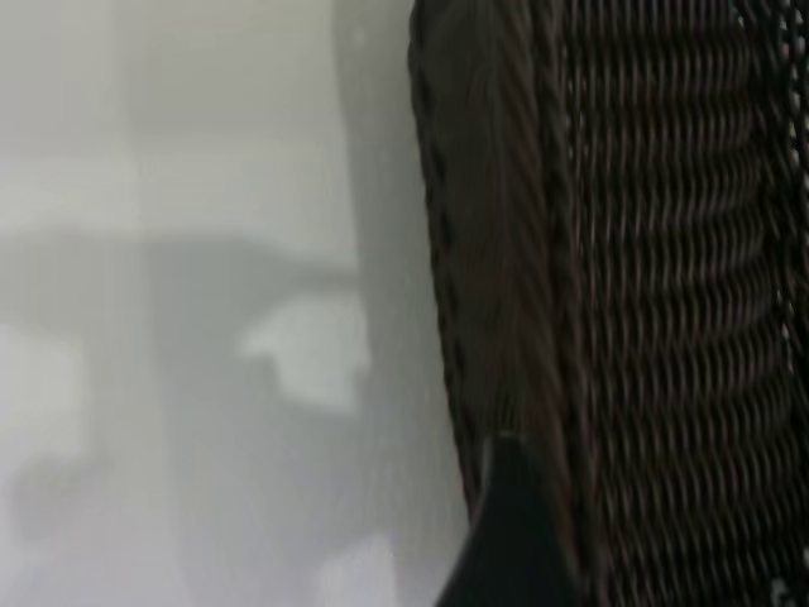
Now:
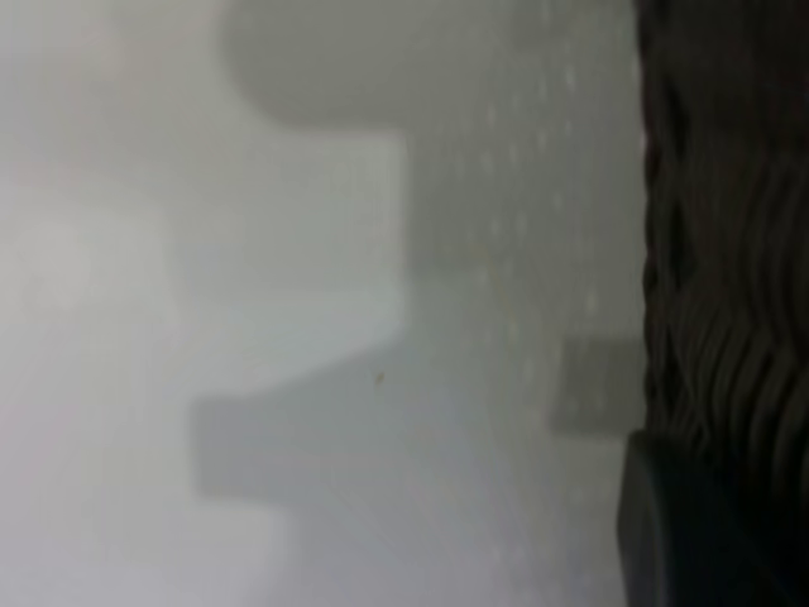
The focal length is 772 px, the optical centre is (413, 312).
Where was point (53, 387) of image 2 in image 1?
[80, 333]
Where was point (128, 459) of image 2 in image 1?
[129, 386]
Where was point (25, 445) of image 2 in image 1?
[54, 376]
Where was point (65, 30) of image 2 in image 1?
[113, 104]
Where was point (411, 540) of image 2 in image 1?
[323, 442]
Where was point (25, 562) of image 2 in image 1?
[42, 468]
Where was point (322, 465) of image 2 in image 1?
[265, 389]
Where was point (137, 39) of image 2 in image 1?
[159, 113]
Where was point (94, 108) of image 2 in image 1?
[128, 151]
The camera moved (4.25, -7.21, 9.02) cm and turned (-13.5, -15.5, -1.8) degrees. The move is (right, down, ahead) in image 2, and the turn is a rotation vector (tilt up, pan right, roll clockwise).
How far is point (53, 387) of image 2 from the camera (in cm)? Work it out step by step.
In image 1: (80, 333)
Lens distortion: small
Without the rotation = (80, 333) rotated by (13.5, 15.5, 1.8) degrees = (305, 146)
Parallax in x = 305 − 53 = 252 px
Pixels from centre = 305 − 413 = -108 px
Depth = (focal length × move right − pixels from centre × move ahead) ÷ parallax = (772 × 4.25 − (-108) × 9.02) ÷ 252 = (3281 − (-974.16)) ÷ 252 = 4255.16 ÷ 252 = 16.9 cm
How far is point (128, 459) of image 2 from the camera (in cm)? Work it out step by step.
In image 1: (129, 386)
Lens distortion: small
Without the rotation = (129, 386) rotated by (13.5, 15.5, 1.8) degrees = (350, 198)
Parallax in y = 198 − 459 = -261 px
Pixels from centre = 198 − 312 = -114 px
Depth = (focal length × move down − pixels from centre × move ahead) ÷ parallax = (772 × (-7.21) − (-114) × 9.02) ÷ (-261) = (-5566.12 − (-1028.28)) ÷ (-261) = -4537.84 ÷ (-261) = 17.4 cm
